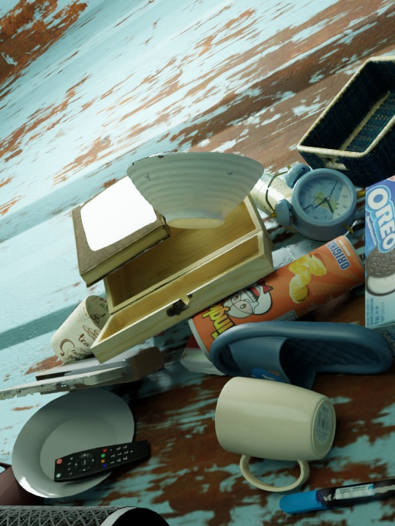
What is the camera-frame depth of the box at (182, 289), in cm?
91.5
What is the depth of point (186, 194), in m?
0.82
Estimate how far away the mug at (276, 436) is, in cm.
69.2
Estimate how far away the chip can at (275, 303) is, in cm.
80.4
